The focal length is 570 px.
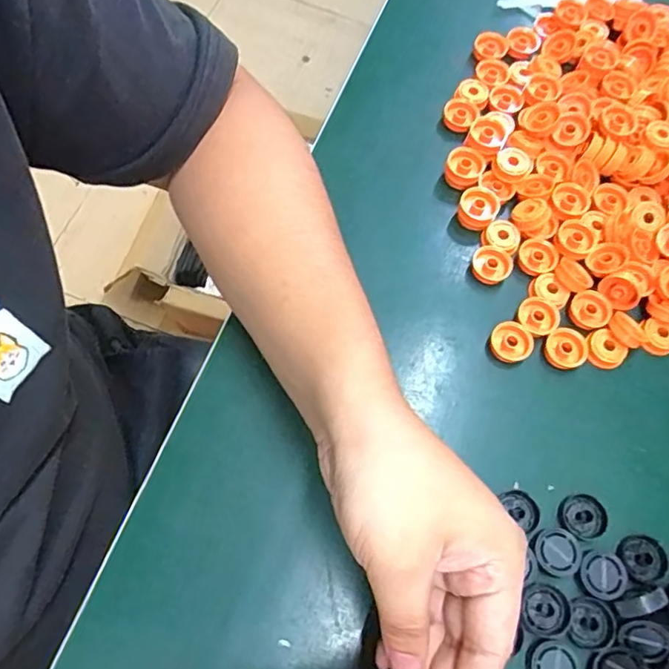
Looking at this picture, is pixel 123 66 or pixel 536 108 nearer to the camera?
pixel 123 66

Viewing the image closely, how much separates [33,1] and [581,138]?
13.52 inches

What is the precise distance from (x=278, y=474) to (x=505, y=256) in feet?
0.67

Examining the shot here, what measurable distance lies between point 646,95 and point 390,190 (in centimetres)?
19.9

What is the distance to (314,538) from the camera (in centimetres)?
31.1

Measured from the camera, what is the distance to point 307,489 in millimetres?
320

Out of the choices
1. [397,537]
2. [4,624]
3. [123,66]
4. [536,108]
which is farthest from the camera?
[536,108]

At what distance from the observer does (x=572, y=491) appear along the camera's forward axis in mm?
328

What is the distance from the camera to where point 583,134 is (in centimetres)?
40.5

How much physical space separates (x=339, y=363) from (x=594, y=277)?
0.22 meters

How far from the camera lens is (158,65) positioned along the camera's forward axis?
0.29 meters

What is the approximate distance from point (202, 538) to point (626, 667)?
9.00 inches

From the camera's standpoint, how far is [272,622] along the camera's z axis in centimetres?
29.4

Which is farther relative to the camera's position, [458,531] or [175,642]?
[175,642]

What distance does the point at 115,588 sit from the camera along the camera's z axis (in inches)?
11.70

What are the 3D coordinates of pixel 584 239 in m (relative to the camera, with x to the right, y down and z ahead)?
(0.164, -0.062, 0.377)

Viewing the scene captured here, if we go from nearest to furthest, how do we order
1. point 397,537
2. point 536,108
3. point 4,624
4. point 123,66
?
point 397,537 → point 123,66 → point 4,624 → point 536,108

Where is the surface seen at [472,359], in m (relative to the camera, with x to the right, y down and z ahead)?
(0.087, 0.016, 0.360)

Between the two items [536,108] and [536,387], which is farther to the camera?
[536,108]

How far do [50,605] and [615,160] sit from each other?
48.1cm

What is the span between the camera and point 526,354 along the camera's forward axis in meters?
0.35

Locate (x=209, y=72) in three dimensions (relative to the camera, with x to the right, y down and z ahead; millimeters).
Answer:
(-69, -146, 318)

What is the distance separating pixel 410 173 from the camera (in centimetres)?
41.8
